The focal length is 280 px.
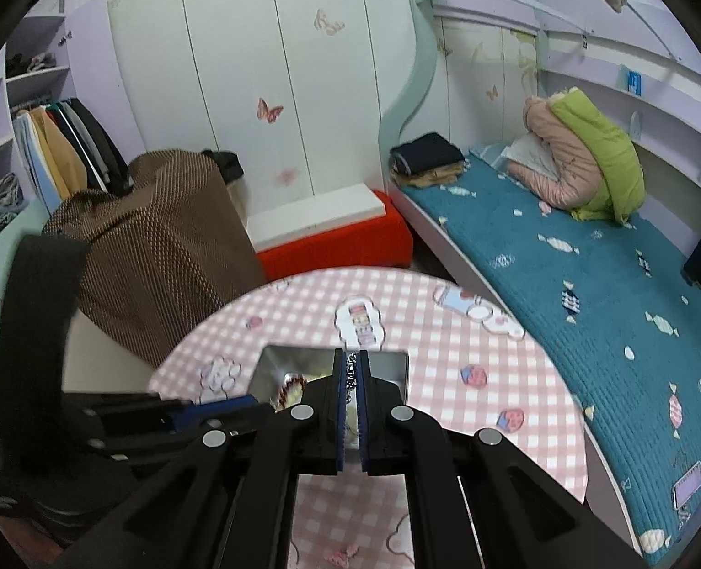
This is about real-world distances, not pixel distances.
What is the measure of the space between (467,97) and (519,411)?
5.170 ft

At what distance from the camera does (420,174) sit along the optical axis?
117.1 cm

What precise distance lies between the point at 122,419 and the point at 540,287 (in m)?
0.903

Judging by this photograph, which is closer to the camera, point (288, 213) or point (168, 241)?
point (168, 241)

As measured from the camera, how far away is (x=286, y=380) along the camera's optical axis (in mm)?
310

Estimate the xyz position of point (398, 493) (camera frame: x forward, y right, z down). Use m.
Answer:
(0.205, 0.044, 0.193)

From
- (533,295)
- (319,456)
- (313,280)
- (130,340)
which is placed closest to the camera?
(319,456)

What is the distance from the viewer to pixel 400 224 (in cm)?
122.6

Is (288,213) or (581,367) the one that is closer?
(581,367)

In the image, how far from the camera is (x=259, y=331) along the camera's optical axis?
37.9cm

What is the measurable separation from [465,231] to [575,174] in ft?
1.905

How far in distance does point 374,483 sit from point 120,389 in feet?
3.179

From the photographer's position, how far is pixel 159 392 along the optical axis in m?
0.319

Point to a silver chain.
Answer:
(350, 372)

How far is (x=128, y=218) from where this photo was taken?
1.712ft

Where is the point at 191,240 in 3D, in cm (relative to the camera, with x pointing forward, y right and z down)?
(69.5, -44.2, -12.4)

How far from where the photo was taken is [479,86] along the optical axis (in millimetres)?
1161

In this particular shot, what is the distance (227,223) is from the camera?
0.927 meters
